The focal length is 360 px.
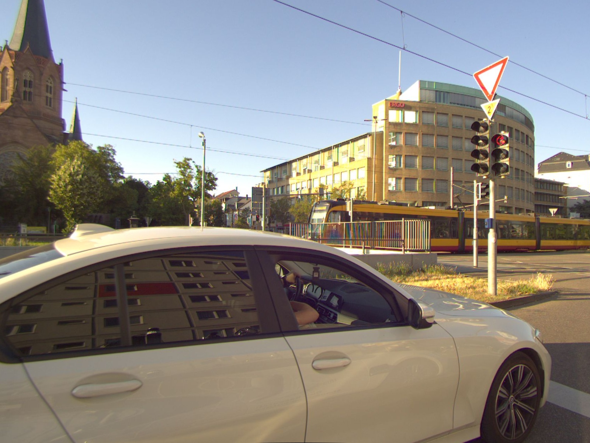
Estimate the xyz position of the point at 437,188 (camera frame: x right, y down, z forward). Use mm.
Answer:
(23380, -5228, 58919)

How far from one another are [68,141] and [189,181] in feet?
60.6

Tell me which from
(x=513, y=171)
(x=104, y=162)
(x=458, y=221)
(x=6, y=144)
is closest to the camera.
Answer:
(x=458, y=221)

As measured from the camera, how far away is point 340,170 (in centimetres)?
7457

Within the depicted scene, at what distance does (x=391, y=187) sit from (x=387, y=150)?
19.1 feet

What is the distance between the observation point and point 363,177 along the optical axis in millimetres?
67835

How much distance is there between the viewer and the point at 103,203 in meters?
59.8

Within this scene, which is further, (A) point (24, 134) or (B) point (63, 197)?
(A) point (24, 134)

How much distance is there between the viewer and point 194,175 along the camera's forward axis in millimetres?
56240

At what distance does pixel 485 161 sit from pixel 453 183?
189 feet

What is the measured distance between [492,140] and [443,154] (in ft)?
186

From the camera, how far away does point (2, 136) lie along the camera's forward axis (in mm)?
72139

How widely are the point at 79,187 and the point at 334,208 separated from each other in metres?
19.9

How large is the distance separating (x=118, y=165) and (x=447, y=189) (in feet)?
173

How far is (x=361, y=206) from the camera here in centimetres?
2310

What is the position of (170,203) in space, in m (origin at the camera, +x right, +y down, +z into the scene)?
(-20.48, -2.81, 60.74)

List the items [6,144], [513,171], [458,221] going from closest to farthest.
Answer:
[458,221] < [513,171] < [6,144]

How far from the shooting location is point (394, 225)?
14.3 m

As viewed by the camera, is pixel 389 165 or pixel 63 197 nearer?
pixel 63 197

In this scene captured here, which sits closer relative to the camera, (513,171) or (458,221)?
(458,221)

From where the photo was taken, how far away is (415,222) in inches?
495

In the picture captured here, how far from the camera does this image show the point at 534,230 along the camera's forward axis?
33.5 m

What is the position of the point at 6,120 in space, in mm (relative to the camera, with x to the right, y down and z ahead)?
(-56110, -18860, 72423)
